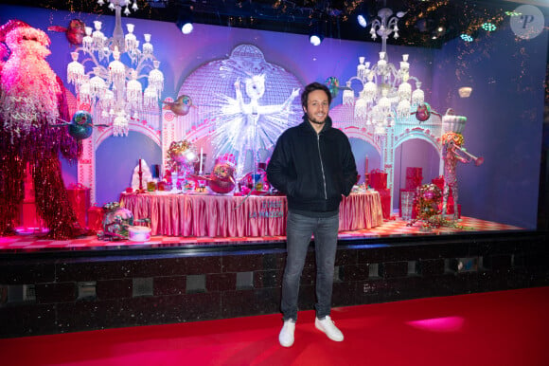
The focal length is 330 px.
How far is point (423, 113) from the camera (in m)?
4.754
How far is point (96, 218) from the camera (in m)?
3.676
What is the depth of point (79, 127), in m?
3.510
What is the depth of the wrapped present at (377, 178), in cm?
503.9
